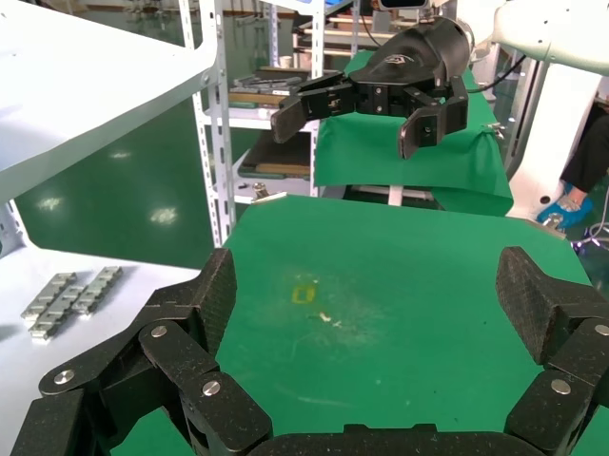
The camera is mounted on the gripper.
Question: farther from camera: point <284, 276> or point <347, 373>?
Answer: Point <284, 276>

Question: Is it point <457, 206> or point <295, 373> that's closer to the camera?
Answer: Point <295, 373>

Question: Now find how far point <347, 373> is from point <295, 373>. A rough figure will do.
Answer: 7 centimeters

